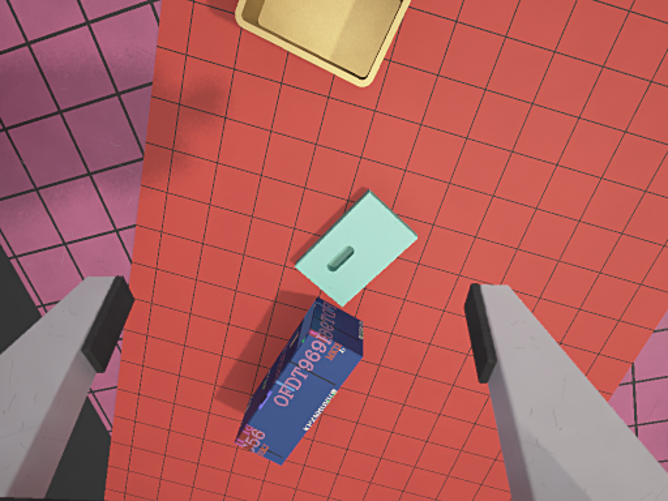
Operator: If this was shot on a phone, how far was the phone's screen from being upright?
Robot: 67°
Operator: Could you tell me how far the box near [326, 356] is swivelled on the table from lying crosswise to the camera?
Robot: 60°
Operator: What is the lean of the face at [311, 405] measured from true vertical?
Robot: 90°
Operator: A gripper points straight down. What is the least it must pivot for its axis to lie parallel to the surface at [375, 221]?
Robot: 90°
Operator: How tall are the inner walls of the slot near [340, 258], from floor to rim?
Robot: 0.7 centimetres
